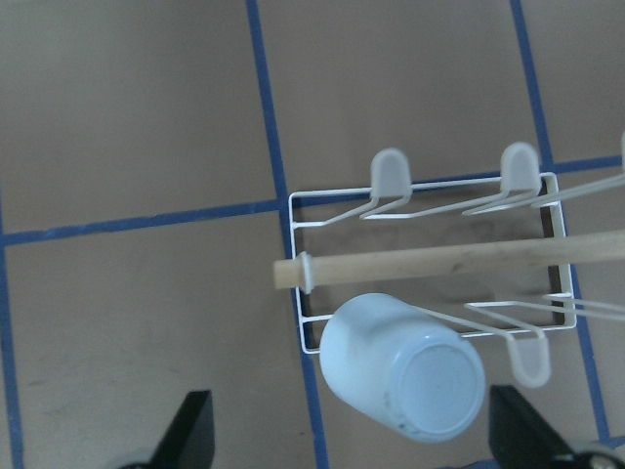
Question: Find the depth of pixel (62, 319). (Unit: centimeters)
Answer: 37 cm

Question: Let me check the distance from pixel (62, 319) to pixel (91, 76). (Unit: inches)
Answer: 8 in

